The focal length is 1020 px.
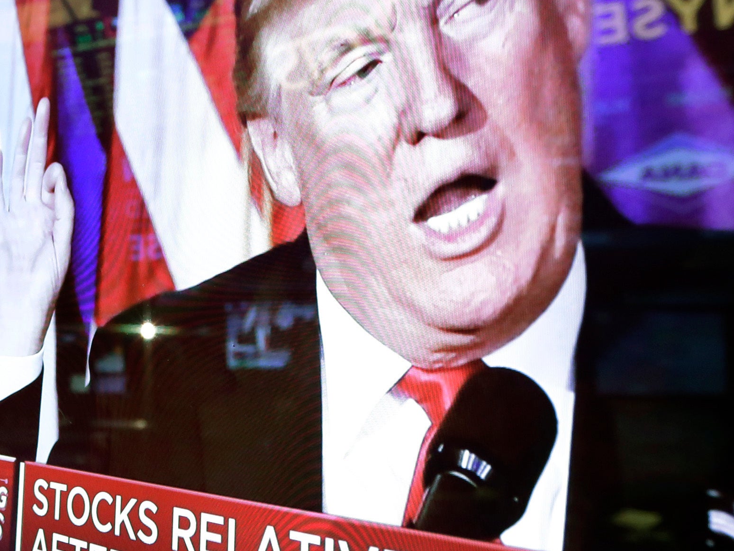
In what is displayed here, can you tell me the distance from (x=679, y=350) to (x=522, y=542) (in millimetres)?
205

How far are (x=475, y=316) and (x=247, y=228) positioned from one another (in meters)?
0.32

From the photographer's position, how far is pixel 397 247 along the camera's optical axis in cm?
104

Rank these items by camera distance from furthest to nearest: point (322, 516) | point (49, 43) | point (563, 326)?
point (49, 43), point (322, 516), point (563, 326)

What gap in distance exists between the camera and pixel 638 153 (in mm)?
827

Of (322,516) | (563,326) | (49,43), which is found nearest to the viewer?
(563,326)

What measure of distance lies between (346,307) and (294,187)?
0.51 ft

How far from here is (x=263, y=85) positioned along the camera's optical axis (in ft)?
3.86

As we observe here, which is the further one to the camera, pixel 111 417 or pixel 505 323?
pixel 111 417

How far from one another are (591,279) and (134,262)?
25.8 inches

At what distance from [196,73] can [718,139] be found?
0.68 metres

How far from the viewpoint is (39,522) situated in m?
1.39

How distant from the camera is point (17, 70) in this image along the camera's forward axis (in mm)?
1575

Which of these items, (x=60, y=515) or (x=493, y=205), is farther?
(x=60, y=515)

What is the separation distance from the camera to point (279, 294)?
112cm

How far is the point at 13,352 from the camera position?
59.1 inches

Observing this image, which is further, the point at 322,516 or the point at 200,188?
the point at 200,188

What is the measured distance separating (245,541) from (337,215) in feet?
1.20

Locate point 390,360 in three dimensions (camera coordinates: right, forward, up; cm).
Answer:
(2, 102, -8)

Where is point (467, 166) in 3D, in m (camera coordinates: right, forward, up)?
(0.09, 0.97, 0.10)

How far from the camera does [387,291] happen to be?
1.03 m

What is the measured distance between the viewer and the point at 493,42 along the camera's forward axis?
95 centimetres

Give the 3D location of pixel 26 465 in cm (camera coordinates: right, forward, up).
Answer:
(-50, 144, -28)
